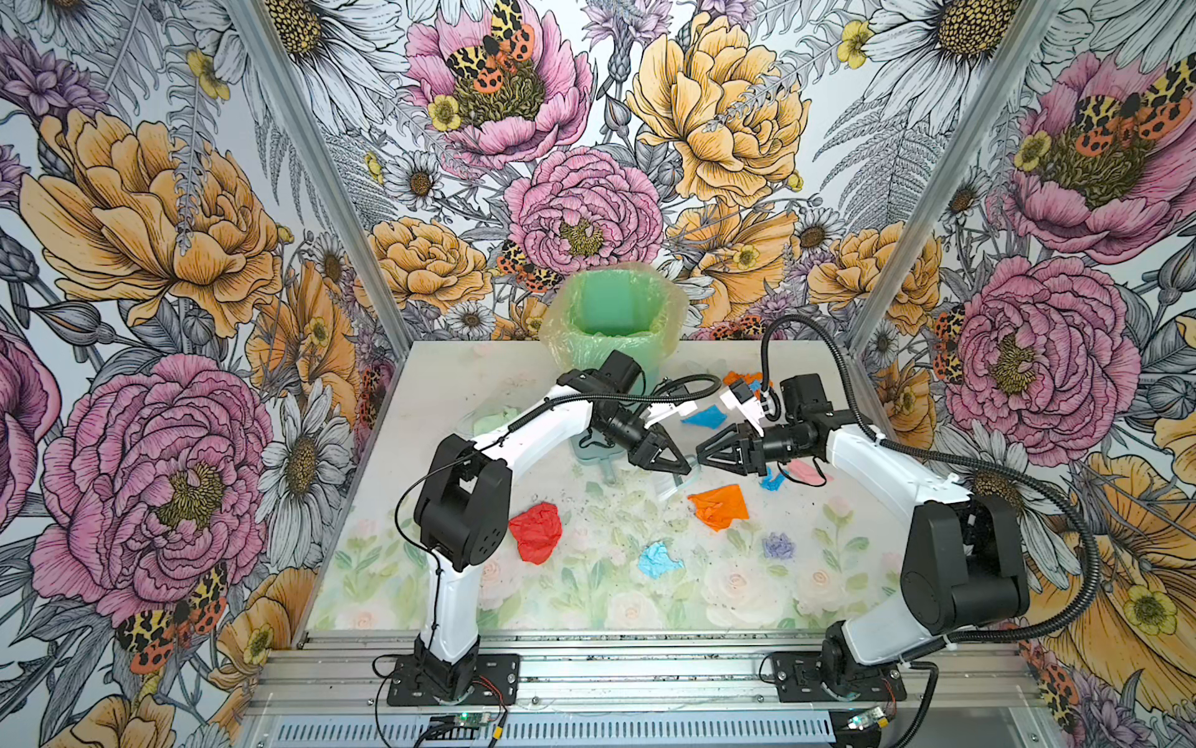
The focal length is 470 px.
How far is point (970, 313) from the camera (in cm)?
89.3
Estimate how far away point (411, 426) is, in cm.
105.9
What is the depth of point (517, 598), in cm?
83.5
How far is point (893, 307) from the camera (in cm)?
112.9
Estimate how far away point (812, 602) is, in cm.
83.8
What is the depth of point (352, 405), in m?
1.030
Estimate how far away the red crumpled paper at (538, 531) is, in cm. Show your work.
Edges: (529, 507), (548, 555)
Real size ≈ 9.5 cm
Size in the image = √((548 − 529)² + (555 − 507)²) = 52 px
Distance from the camera = focal length × real size ÷ size in the image = 470 × 9.5 ÷ 52 = 85.9 cm
